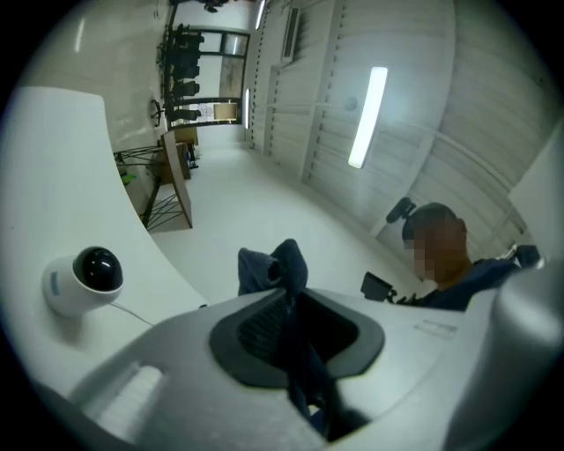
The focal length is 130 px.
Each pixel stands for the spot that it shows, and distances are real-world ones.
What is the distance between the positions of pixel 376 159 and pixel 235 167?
2663 millimetres

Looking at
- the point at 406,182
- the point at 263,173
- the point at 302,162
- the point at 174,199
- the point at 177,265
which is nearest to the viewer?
the point at 177,265

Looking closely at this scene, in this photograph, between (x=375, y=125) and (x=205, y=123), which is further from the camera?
(x=205, y=123)

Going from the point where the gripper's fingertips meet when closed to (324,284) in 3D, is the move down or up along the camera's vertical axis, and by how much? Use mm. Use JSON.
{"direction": "down", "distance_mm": 495}

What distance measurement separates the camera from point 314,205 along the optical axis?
6.692 feet

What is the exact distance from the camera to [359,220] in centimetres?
192.6

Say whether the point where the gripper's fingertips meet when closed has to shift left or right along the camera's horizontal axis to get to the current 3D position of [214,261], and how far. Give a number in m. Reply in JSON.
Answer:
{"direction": "left", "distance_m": 0.667}

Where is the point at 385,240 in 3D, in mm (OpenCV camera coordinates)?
(1385, 259, 1629)

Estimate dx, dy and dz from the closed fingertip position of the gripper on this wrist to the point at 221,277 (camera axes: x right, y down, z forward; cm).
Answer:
(-55.6, 39.8, 87.9)

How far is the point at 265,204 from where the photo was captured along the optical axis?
6.057 ft

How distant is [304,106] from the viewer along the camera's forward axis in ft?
6.71

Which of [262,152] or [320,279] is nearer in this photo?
[320,279]

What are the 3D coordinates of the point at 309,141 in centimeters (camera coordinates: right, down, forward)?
(37.7, -140.4, 206.4)

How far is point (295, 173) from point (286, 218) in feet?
5.45

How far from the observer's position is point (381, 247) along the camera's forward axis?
1.57 m

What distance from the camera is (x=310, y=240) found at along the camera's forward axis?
147.0 cm

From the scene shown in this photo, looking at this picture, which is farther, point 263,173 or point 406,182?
point 263,173

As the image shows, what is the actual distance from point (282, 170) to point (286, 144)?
628 mm

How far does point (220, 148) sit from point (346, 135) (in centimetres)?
406.3

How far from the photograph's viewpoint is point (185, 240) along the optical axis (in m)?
1.17

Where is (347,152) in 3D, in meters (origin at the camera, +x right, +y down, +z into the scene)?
(0.888, -1.041, 1.745)

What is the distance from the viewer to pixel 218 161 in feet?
9.53

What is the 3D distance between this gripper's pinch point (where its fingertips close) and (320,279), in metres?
1.14

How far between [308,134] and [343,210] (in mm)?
1421

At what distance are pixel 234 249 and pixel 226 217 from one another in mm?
509

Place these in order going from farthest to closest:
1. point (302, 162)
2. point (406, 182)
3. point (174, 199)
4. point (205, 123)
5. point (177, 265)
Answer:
point (205, 123), point (302, 162), point (174, 199), point (406, 182), point (177, 265)

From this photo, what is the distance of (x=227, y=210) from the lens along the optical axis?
1625 millimetres
